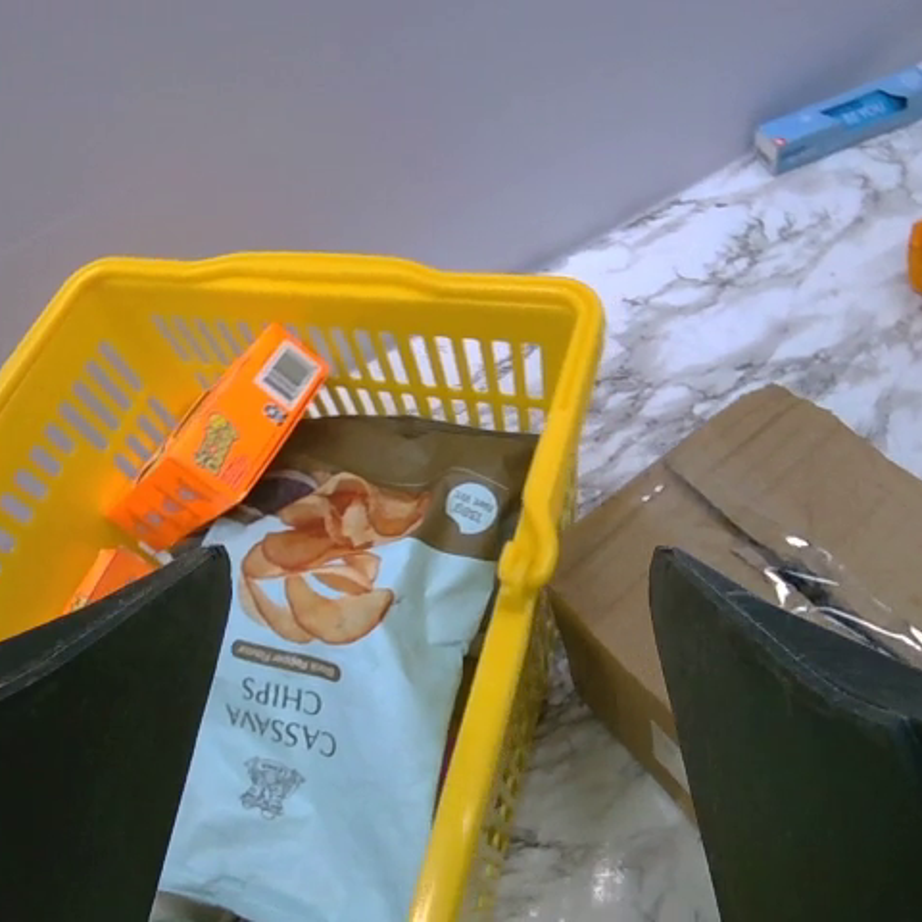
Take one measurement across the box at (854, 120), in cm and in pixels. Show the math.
Physical size ~ 4.7 cm
Edges: (844, 94), (862, 141)
Size in pixels = sqrt((862 - 844)**2 + (141 - 94)**2) = 50 px
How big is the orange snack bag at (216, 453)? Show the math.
Physical size ~ 15.7 cm
Edges: (144, 543), (304, 346)
Size in pixels = sqrt((304 - 144)**2 + (543 - 346)**2) = 254 px
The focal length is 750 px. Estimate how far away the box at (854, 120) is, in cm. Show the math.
Distance = focal length * physical size / size in pixels = 750 * 4.7 / 50 = 70.5 cm
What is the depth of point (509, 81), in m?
0.557
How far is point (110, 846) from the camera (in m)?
0.101
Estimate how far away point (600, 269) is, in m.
0.684
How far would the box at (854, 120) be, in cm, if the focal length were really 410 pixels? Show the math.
Distance = focal length * physical size / size in pixels = 410 * 4.7 / 50 = 38.5 cm
